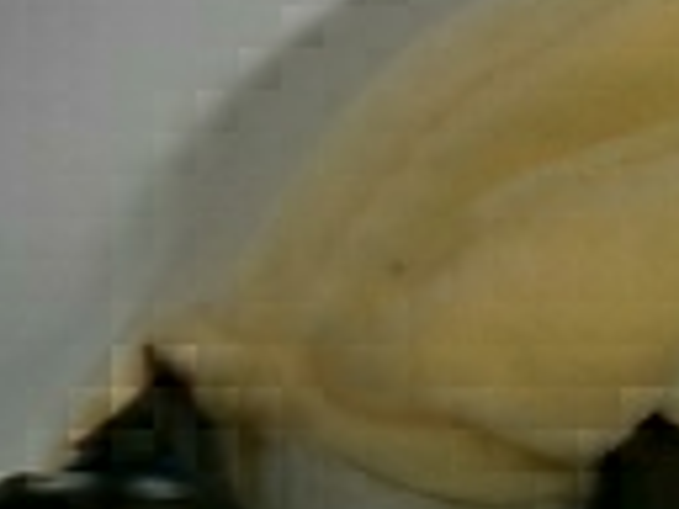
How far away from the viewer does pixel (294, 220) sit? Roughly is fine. around 175 millimeters
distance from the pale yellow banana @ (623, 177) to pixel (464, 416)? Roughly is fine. around 28 millimeters
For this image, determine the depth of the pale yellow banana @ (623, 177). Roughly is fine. around 168 millimeters
